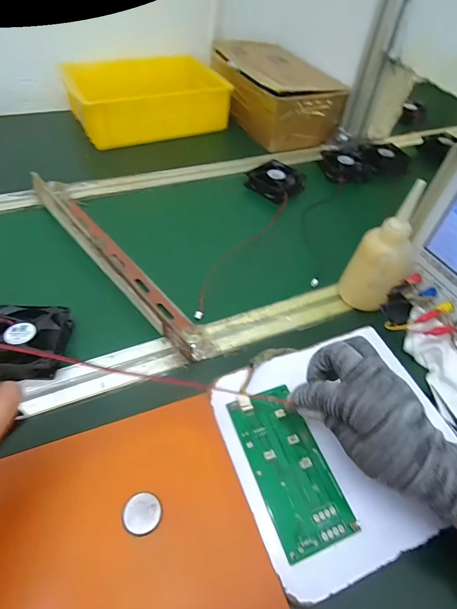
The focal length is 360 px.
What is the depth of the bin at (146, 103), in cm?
73.7
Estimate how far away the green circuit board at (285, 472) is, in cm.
31.7
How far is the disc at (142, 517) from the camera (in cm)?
27.9
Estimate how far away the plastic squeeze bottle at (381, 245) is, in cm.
42.2
